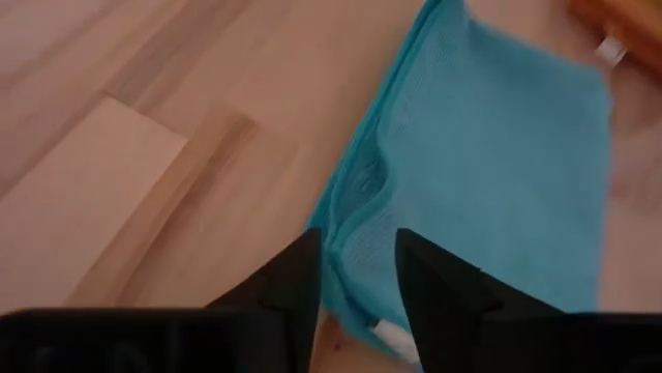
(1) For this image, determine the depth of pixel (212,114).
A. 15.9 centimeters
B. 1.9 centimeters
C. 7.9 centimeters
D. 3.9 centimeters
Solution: A
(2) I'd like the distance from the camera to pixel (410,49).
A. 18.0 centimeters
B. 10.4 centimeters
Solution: A
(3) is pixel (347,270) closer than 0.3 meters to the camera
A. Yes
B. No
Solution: A
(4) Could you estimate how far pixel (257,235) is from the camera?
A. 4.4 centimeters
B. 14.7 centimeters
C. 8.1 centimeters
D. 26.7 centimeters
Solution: B
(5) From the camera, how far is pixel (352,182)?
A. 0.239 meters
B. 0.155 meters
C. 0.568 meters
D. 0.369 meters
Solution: B
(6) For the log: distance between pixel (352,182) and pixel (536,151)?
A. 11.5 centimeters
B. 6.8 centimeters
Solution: A
